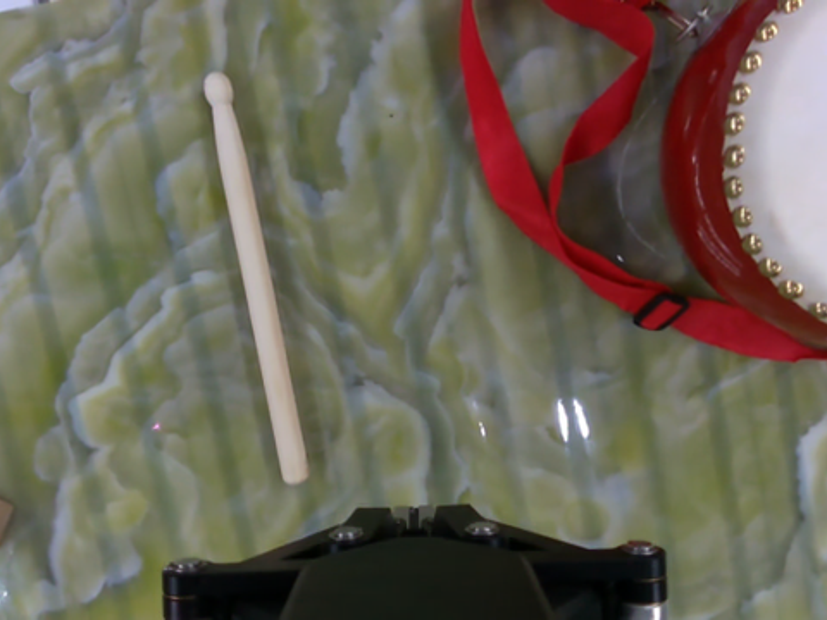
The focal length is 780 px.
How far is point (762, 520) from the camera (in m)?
0.45
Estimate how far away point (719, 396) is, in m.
0.45
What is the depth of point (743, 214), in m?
0.33
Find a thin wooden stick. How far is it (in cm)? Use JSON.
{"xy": [219, 88], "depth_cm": 41.5}
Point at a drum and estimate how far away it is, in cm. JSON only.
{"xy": [814, 140], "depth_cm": 31.5}
